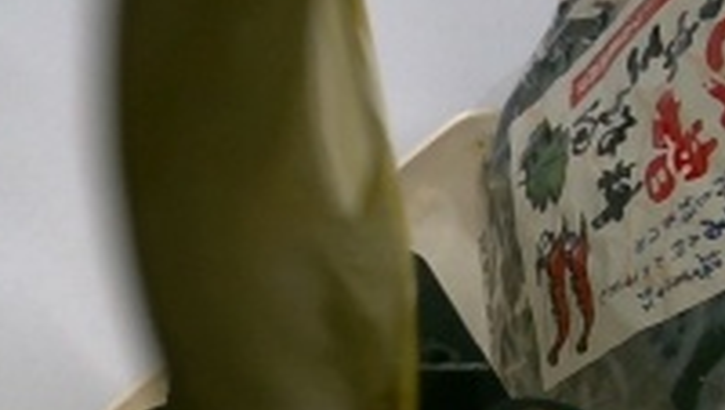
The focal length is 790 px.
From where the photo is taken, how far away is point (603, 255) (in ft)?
0.75

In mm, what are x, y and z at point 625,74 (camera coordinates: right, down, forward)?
(72, -36, 234)

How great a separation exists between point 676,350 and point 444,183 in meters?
0.18

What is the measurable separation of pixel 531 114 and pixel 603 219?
68 millimetres

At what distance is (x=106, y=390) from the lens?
31.7 centimetres

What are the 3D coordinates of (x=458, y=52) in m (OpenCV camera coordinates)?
(0.048, -0.079, 0.430)

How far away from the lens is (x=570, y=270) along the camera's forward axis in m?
0.24

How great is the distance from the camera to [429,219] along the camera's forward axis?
1.228 ft

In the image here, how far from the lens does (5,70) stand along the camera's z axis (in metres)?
0.38

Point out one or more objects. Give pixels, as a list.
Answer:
- pouch (262,175)
- clear bag (712,175)

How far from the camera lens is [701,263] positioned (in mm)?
193

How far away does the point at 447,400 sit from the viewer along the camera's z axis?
8.1 centimetres

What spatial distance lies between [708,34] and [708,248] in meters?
0.05

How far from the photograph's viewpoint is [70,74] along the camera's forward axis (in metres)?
0.39

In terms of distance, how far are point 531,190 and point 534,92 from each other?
0.04m
